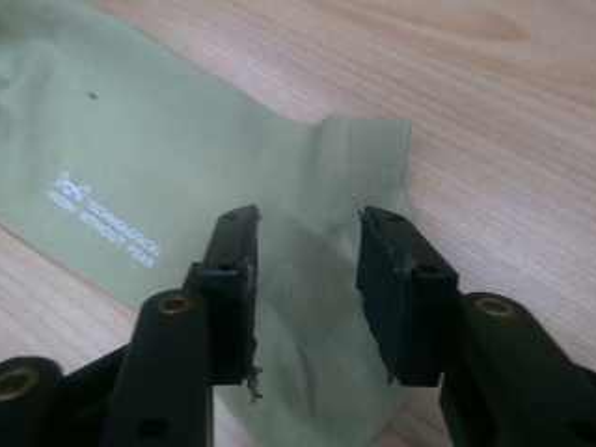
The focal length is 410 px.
Q: How far off is point (54, 53) from whoever took this picture (mm)?
A: The depth is 127 mm.
Q: How far off is point (272, 79) from whoever took this picture (mm)?
A: The depth is 138 mm.
Q: How far off is point (51, 60) from whoever took this picture (mm)?
A: The depth is 126 mm.
Q: How far off is point (12, 185) from whoever took this picture (mm)?
A: The depth is 114 mm.
Q: How far off is point (6, 56) from whoever took this picture (mm)?
A: The depth is 126 mm.
